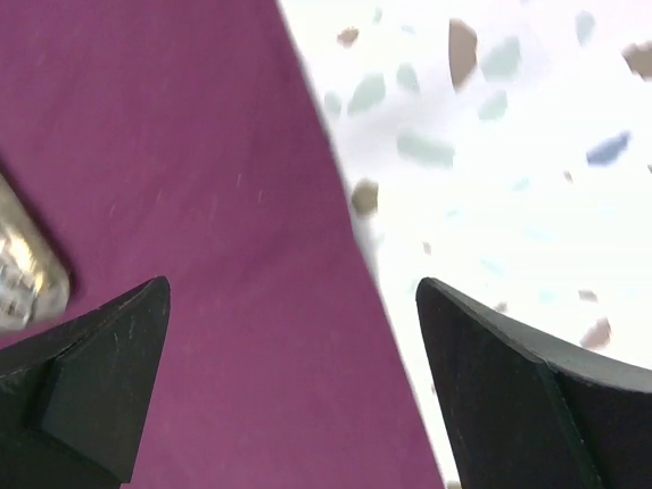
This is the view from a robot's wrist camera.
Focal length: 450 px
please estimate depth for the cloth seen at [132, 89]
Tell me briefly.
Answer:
The depth is 225 mm.
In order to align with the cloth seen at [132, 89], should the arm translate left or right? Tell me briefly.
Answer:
Should be left.
